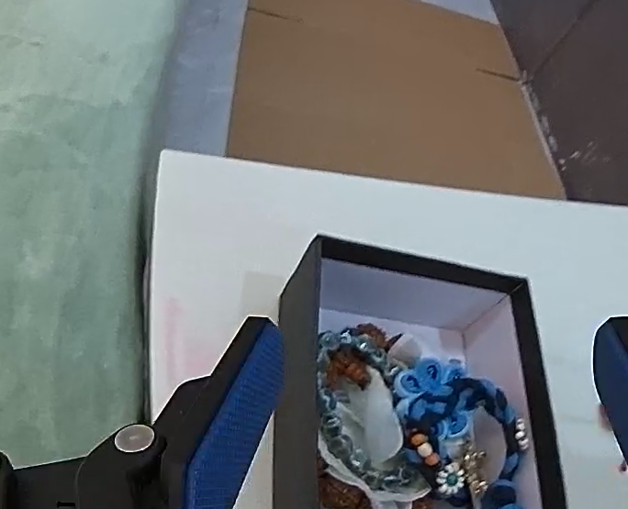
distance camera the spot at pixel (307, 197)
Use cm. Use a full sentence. From the lens, the spot at pixel (307, 197) is about 31 cm away.
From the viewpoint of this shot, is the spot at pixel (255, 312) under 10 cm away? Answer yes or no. No
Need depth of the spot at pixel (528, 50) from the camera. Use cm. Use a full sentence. Relative to the camera, the spot at pixel (528, 50) sits at a depth of 124 cm.
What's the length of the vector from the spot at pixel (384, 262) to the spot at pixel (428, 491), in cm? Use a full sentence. A straight line from the spot at pixel (384, 262) to the spot at pixel (428, 491) would be 10 cm long.
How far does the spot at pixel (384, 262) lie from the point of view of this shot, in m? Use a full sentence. In camera coordinates, the spot at pixel (384, 262) has a depth of 0.24 m.
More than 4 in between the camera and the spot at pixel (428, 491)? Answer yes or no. Yes
